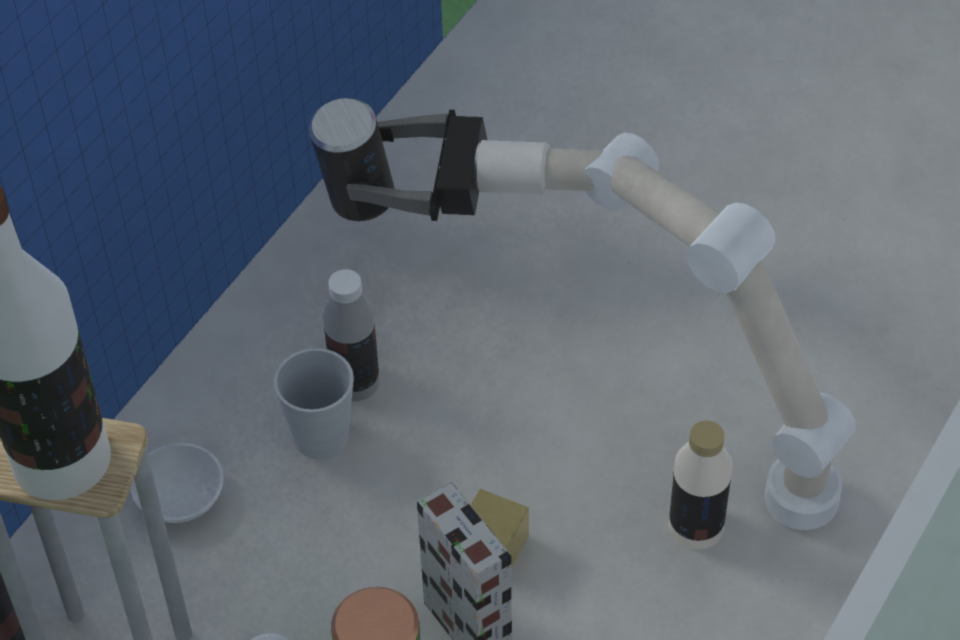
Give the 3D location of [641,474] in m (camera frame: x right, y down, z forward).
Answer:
(0.152, 0.146, 1.949)

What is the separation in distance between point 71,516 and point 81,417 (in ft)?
1.452

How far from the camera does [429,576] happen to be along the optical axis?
1.809m

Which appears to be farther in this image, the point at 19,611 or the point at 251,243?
the point at 251,243

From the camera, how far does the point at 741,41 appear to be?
7.573 ft

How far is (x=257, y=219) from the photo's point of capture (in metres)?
2.701

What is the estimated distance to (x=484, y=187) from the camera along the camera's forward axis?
200.2 centimetres

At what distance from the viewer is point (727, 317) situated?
206.5cm

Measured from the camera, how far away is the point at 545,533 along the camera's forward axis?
1910 mm

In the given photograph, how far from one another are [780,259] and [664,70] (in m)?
0.292

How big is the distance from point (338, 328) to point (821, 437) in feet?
1.490

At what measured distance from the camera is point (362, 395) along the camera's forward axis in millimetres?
2003

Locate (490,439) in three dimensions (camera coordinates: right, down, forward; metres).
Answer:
(0.010, 0.114, 1.977)

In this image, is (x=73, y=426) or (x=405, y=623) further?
(x=405, y=623)

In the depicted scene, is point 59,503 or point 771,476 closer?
point 59,503

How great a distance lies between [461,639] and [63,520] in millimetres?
399

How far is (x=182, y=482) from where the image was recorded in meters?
1.947

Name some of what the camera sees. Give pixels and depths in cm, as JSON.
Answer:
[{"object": "bowl", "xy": [184, 480], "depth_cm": 194.8}, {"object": "can", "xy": [350, 155], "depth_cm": 198.1}]
